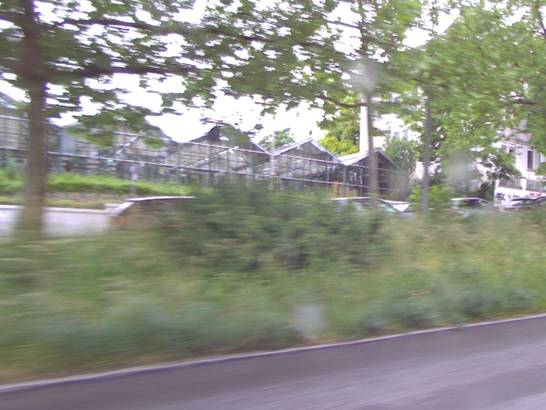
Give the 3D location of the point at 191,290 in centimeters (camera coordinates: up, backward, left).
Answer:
(-108, -600, 107)

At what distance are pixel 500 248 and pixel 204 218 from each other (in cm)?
670

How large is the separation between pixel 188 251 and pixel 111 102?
5.38m

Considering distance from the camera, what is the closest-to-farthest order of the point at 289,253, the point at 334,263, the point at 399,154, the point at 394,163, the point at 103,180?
the point at 289,253
the point at 334,263
the point at 103,180
the point at 394,163
the point at 399,154

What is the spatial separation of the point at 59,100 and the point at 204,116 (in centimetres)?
337

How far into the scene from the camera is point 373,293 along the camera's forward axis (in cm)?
665

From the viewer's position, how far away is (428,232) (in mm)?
10376

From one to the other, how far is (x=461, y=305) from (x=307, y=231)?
2658 millimetres

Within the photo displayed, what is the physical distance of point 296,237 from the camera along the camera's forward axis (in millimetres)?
7234

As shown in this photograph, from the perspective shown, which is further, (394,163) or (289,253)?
(394,163)

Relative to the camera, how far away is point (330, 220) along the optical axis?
7.69m

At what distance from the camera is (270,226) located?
7184mm

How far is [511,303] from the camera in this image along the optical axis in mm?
6986

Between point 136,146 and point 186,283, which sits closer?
point 186,283

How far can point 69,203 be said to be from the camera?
20.5 metres

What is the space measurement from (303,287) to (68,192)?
1928cm

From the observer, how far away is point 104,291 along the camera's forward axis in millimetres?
5818

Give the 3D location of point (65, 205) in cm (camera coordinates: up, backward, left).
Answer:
(-2, -2009, 880)

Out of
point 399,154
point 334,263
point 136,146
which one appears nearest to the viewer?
point 334,263

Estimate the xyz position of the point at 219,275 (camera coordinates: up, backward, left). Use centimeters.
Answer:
(-93, -618, 71)

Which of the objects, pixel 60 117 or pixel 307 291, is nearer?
pixel 307 291

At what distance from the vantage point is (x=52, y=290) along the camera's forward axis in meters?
5.24

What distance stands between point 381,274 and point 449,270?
148cm
